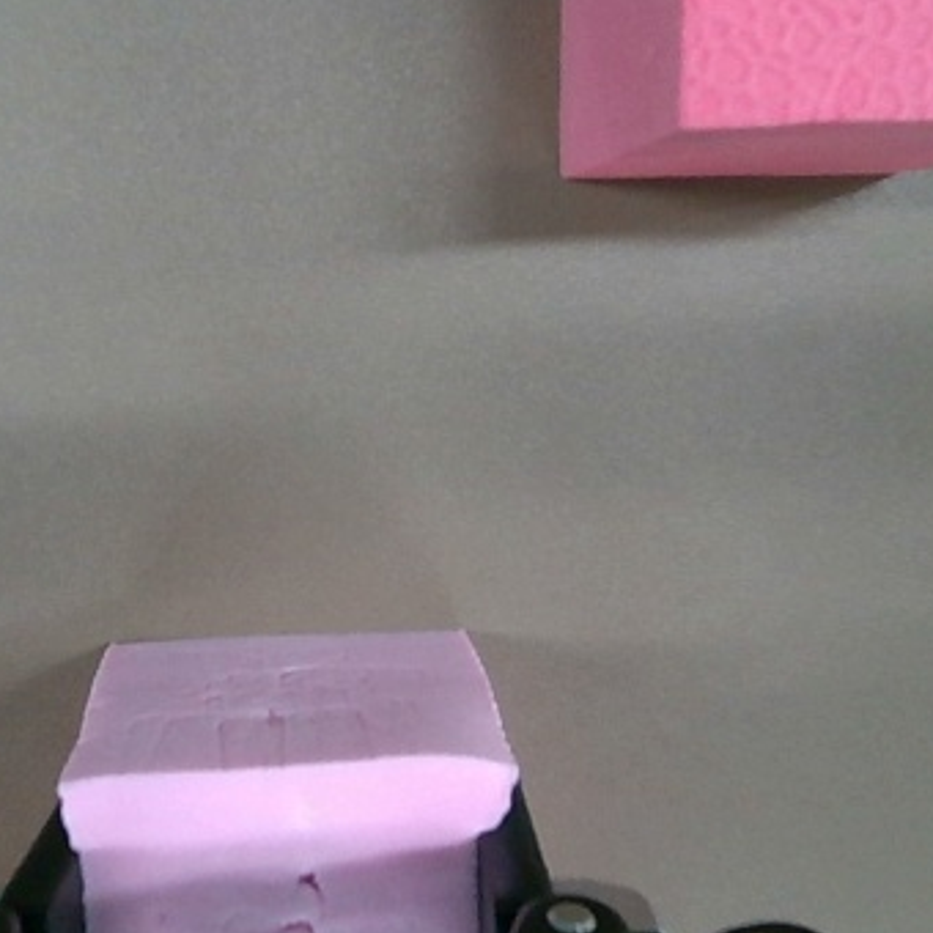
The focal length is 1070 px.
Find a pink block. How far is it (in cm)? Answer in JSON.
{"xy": [281, 802], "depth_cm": 13.4}
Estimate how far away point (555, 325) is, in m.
0.183
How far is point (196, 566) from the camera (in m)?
0.187
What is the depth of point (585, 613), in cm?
19.2
